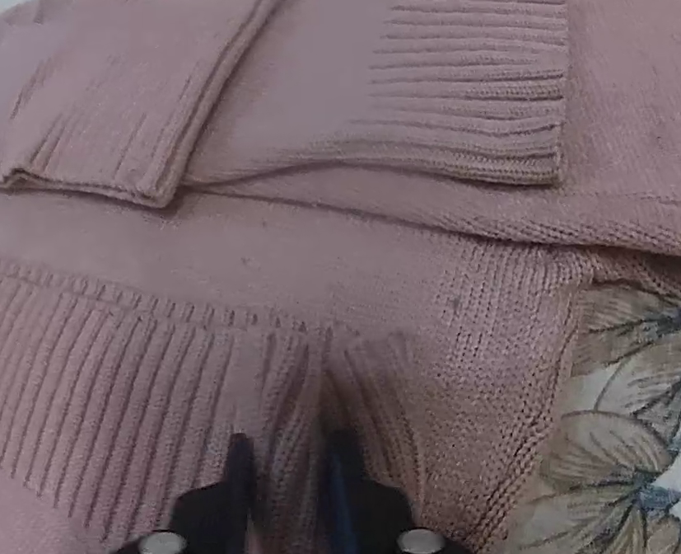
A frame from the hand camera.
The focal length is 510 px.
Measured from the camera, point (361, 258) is 15.3 centimetres away.
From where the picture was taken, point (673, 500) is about 9.6 centimetres away.
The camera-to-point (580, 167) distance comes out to 13.3 centimetres.
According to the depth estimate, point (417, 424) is 12.4 centimetres from the camera.
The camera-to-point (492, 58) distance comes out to 15.8 centimetres.
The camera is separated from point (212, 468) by 13.1 centimetres.
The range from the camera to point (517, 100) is 14.7 centimetres.
